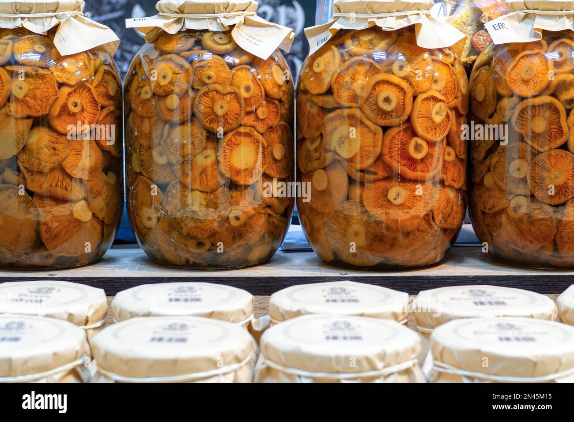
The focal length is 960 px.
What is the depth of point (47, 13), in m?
0.850
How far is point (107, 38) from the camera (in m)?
0.882
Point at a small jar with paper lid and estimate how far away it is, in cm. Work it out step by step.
Location: (338, 351)
Endpoints: (260, 350), (420, 350)
Size in the image = 420 - 260 = 160 px
Physical size ≈ 9.2 cm
Depth = focal length · physical size / size in the image = 960 · 9.2 / 160 = 55.2 cm
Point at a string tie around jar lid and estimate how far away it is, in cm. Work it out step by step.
Location: (337, 374)
Endpoints: (255, 370), (416, 365)
Size in the image = √((416 - 255)² + (370 - 365)²) = 161 px
Physical size ≈ 9.1 cm
Depth = focal length · physical size / size in the image = 960 · 9.1 / 161 = 54.3 cm
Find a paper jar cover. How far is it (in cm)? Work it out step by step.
Location: (170, 346)
Endpoints: (92, 349), (253, 343)
Size in the image = √((253 - 92)² + (349 - 343)²) = 161 px
Physical size ≈ 9.2 cm
Depth = focal length · physical size / size in the image = 960 · 9.2 / 161 = 54.9 cm
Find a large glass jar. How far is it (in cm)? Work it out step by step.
Location: (381, 150)
Endpoints: (378, 28), (384, 267)
Size in the image = √((384 - 378)² + (267 - 28)²) = 239 px
Physical size ≈ 21.3 cm
Depth = focal length · physical size / size in the image = 960 · 21.3 / 239 = 85.6 cm
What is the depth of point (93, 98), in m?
0.868
